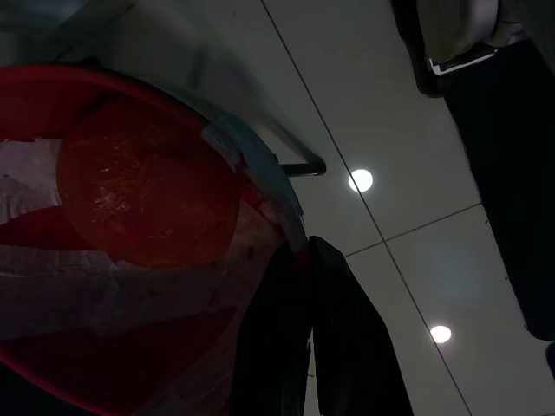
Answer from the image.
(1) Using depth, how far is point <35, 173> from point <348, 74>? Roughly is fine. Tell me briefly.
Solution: That's roughly 61 cm.
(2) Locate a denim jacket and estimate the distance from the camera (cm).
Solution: I don't see any denim jacket in this image.
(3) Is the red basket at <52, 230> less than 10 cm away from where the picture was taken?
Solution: Nope.
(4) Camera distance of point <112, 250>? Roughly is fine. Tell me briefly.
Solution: 18 cm, roughly.
